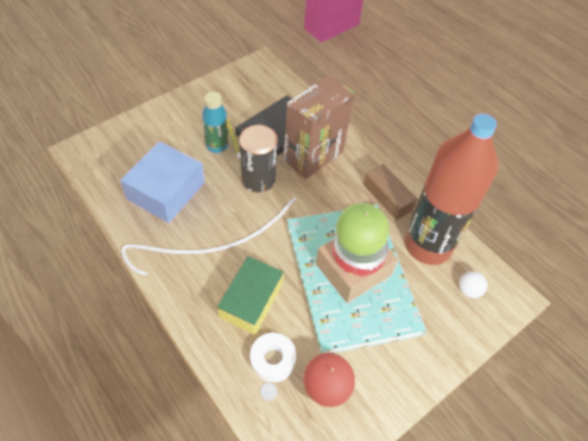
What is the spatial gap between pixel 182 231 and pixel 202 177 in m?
0.112

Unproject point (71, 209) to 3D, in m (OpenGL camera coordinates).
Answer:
(-0.726, 0.035, -1.806)

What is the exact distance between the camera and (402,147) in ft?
6.651

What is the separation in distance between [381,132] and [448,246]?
3.888ft

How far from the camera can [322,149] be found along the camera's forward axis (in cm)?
104.2

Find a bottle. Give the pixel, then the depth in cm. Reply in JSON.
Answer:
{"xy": [453, 193], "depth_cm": 82.2}

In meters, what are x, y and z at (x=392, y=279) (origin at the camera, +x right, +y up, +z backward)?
(0.164, -0.099, -0.951)

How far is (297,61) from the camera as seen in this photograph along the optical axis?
226.3cm

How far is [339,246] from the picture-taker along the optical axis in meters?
0.876

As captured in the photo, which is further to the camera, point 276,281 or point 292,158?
point 292,158

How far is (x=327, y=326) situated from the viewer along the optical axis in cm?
89.9

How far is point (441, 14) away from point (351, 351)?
2.026 meters

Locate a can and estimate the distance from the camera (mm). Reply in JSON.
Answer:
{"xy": [258, 158], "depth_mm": 967}

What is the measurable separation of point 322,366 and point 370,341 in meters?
0.113

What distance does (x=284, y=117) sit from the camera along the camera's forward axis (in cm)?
113.9

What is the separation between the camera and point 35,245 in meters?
1.725

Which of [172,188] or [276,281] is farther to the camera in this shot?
[172,188]

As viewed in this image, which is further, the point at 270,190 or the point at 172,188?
the point at 270,190

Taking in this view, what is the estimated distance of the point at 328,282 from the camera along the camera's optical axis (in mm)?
942
